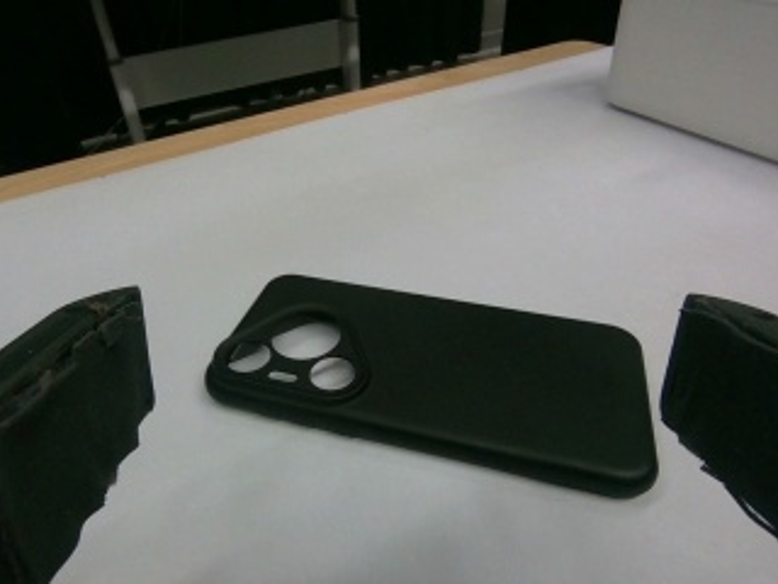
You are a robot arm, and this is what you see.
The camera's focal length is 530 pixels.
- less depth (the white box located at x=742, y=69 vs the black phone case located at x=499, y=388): the black phone case
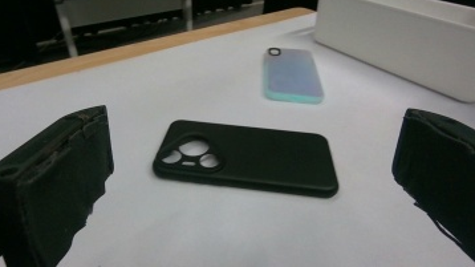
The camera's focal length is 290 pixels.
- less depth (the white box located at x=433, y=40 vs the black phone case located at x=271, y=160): the black phone case
